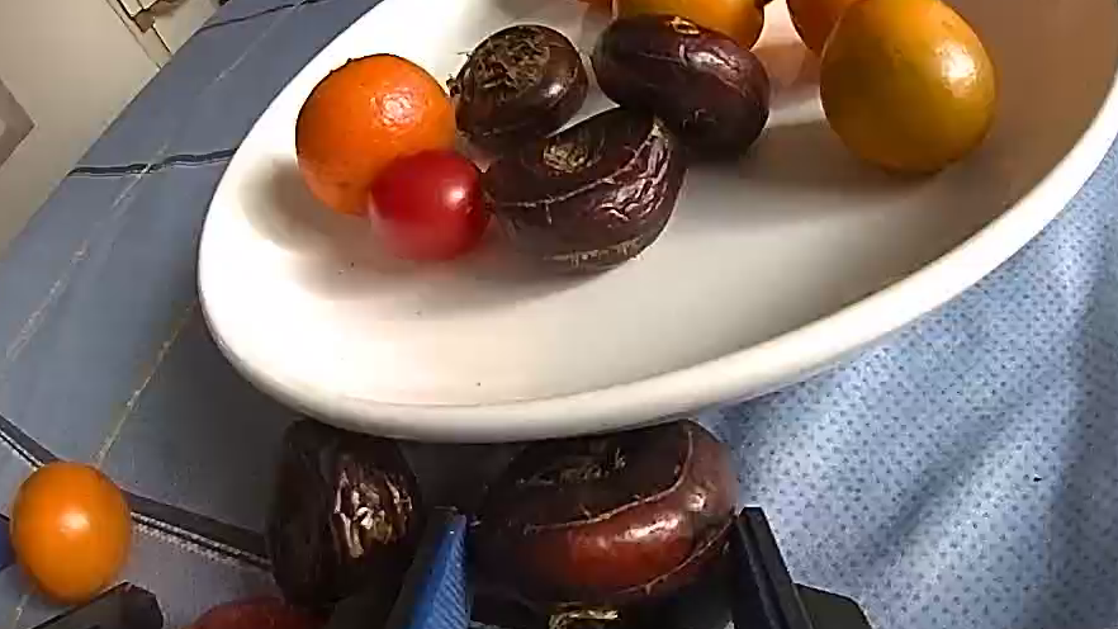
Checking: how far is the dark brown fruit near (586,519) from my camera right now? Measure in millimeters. about 110 mm
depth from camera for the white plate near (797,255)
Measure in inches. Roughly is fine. about 6 in
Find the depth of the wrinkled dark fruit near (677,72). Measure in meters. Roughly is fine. about 0.16 m
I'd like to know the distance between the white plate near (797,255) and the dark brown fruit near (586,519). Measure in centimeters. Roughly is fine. about 7 cm
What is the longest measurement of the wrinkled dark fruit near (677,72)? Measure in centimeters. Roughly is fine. about 4 cm
